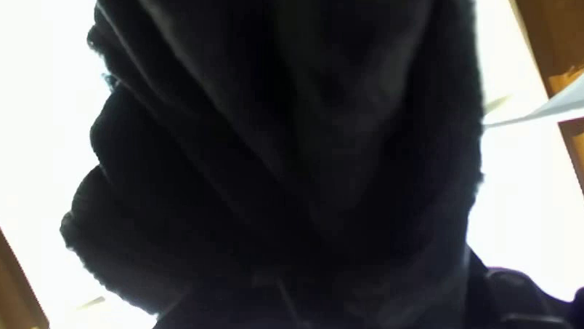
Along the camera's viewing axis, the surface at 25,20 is 75.9 cm out.
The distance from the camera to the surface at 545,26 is 86.7 cm.
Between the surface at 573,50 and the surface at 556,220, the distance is 29.2 cm.
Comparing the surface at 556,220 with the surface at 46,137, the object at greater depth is the surface at 556,220.
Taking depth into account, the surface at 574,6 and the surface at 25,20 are 82.6 cm apart.
